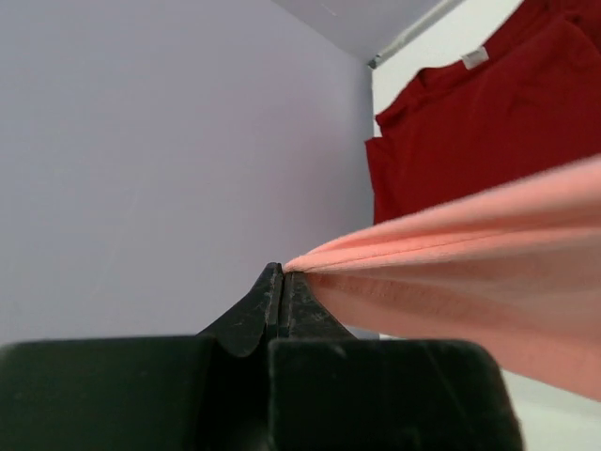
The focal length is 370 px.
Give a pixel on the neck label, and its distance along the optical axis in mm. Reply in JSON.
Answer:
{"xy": [475, 59], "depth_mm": 420}

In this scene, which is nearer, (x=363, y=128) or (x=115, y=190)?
(x=115, y=190)

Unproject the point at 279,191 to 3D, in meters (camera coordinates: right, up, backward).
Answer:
(-0.030, 0.049, -0.456)

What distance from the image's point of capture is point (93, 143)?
336 millimetres

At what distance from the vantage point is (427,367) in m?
0.032

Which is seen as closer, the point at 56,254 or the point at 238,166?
the point at 56,254

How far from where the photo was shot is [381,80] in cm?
57.5

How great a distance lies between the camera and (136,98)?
0.372 metres

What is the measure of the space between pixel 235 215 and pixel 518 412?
1.073 feet

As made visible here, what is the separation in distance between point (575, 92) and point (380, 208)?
214mm

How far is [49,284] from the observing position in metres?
0.291

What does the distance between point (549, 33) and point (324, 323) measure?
1.246 ft

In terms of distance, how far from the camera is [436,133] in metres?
0.427

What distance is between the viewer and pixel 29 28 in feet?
1.071

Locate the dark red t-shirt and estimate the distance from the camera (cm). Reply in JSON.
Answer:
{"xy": [470, 150], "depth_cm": 39.0}

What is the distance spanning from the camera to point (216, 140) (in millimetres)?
417

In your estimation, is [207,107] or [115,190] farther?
[207,107]

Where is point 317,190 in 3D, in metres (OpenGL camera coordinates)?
(0.020, 0.054, -0.495)

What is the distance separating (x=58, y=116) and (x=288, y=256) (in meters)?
0.267
